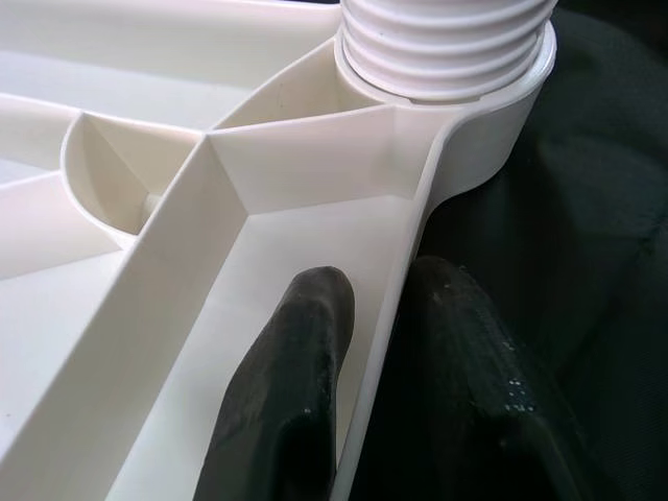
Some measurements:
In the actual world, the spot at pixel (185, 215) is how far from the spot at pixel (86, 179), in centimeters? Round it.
The distance is about 4 centimeters.
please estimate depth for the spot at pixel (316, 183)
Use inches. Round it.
Depth: 5 inches.
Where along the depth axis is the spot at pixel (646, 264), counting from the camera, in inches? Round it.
It's roughly 4 inches from the lens.
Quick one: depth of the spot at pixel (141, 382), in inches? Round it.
Estimated at 4 inches.
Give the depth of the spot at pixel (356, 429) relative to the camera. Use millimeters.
Depth: 70 millimeters.
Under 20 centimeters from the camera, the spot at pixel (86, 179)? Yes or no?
yes
